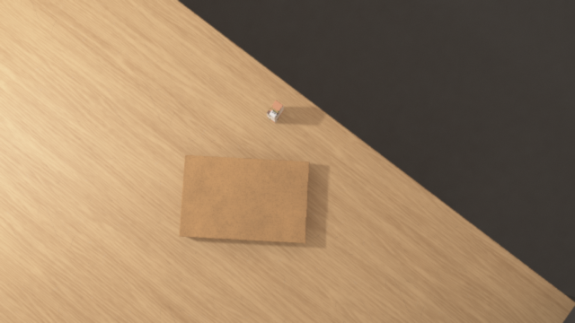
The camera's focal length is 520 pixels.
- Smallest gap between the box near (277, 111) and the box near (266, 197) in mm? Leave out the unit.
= 67
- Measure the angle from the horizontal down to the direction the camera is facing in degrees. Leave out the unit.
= 84
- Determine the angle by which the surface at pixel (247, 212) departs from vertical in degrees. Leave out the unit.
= 90
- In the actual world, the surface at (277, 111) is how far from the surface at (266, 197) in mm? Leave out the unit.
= 148
